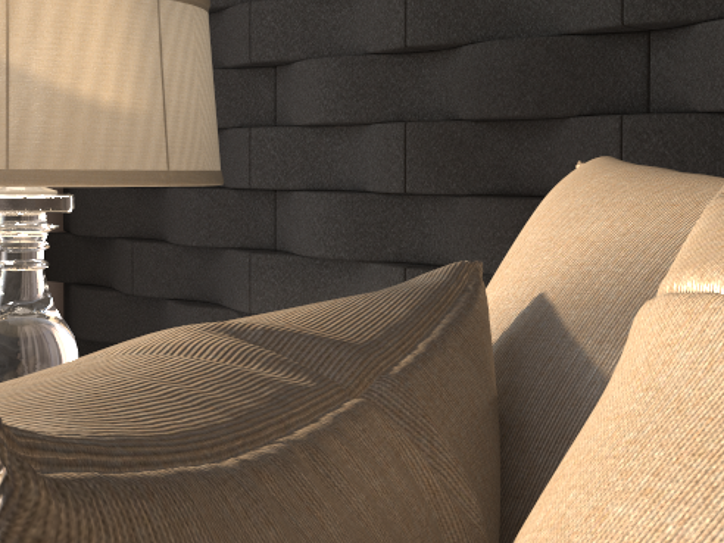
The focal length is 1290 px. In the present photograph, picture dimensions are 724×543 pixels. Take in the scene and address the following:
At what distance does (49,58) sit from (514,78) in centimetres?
54

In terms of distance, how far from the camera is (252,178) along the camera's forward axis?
209 cm

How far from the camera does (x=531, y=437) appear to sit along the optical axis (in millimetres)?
634

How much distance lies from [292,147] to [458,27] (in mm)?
428

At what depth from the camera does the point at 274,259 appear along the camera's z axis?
207 cm

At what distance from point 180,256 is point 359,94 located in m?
0.61

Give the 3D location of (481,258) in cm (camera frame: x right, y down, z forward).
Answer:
(15, -2, 166)

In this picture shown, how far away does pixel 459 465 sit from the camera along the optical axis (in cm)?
55

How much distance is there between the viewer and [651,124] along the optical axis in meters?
1.42

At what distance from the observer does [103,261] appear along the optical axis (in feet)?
8.58

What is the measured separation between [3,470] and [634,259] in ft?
1.67

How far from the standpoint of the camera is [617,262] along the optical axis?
691 millimetres

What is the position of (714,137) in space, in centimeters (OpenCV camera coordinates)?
(38, -15, 137)

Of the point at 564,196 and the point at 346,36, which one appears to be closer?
the point at 564,196

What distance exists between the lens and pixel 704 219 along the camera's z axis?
19.8 inches

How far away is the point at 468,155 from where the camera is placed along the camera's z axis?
1700 mm

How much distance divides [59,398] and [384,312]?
0.29m

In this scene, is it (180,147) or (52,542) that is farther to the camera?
(180,147)

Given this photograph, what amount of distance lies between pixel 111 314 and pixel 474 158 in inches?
42.1

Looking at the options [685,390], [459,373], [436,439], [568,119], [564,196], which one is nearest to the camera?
[685,390]

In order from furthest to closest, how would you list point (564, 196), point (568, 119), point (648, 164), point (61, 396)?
point (568, 119), point (648, 164), point (564, 196), point (61, 396)

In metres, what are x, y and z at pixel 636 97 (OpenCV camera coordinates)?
(0.32, -0.20, 1.49)

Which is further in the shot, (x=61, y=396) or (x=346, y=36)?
(x=346, y=36)
